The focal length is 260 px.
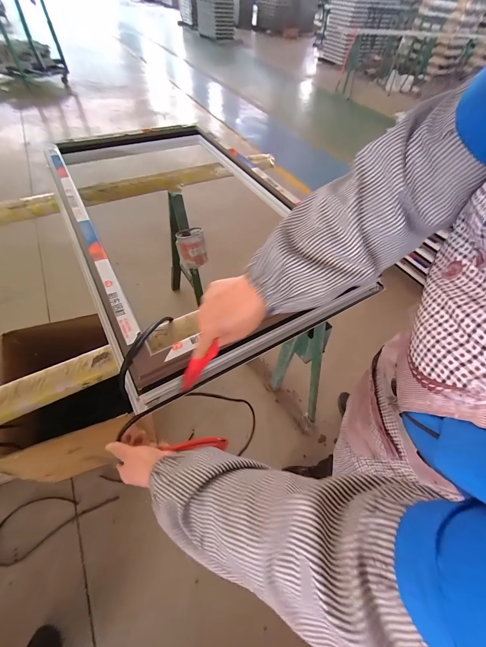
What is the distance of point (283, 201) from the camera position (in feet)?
2.52

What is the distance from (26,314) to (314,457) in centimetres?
218.4

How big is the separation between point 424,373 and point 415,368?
0.01m

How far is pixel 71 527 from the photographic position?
38.60 inches

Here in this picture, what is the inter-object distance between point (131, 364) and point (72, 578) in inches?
42.29

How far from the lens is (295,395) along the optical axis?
1388 mm

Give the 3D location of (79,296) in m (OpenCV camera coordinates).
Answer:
(-1.396, -0.231, 2.188)

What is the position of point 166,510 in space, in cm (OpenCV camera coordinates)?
(-9.0, 21.8, 29.8)

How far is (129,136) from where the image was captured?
0.91 metres

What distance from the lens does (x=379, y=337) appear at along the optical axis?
61.01 inches

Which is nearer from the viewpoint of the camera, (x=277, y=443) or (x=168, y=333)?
(x=168, y=333)

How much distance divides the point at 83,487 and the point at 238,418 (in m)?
0.70

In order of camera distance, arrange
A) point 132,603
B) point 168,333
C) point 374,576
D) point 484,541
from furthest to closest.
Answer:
point 132,603
point 168,333
point 374,576
point 484,541

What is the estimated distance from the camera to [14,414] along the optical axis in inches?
16.83

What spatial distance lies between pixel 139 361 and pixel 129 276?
4.142 feet

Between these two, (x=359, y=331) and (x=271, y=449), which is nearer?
(x=271, y=449)

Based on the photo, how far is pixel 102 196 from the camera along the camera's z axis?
837 millimetres

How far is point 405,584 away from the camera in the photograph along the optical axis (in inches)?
5.68

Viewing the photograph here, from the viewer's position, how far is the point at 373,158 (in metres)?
0.27

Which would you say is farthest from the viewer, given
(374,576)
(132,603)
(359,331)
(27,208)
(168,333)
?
(359,331)

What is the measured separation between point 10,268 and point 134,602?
1.99 m

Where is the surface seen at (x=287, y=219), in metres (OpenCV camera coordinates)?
(0.052, -0.124, 0.303)

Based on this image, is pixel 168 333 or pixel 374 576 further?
pixel 168 333
